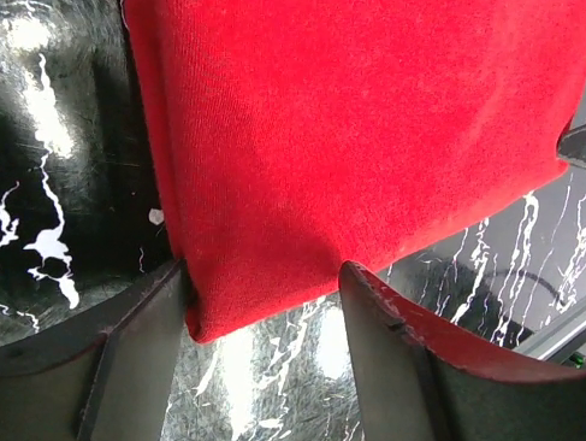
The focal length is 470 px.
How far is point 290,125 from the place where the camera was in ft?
0.450

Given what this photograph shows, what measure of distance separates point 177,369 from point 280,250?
0.061 metres

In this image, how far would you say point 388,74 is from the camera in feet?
0.518

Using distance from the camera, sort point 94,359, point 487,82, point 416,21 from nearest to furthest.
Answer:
1. point 94,359
2. point 416,21
3. point 487,82

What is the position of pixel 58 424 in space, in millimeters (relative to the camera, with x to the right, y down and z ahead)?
(-31, 27, 60)

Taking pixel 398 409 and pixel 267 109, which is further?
pixel 267 109

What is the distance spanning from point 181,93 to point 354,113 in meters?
0.061

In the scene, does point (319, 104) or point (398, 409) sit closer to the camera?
point (398, 409)

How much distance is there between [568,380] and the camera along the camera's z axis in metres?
0.044

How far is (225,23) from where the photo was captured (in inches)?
4.53

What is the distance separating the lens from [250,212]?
13.7 centimetres

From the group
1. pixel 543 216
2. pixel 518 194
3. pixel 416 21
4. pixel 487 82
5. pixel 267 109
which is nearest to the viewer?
pixel 267 109

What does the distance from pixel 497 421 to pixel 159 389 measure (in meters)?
0.087

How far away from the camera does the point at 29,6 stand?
9.9cm

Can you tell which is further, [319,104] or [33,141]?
[319,104]

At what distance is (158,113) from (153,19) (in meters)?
0.023

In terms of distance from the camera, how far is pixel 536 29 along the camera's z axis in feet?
0.675

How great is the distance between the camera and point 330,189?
0.154 meters

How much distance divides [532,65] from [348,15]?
0.385 feet

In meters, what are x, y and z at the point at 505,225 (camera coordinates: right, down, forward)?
(0.127, 0.003, 0.288)

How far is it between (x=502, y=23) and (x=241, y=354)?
16.7cm

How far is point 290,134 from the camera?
138mm

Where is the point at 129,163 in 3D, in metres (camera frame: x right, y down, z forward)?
(-0.045, -0.016, 0.127)
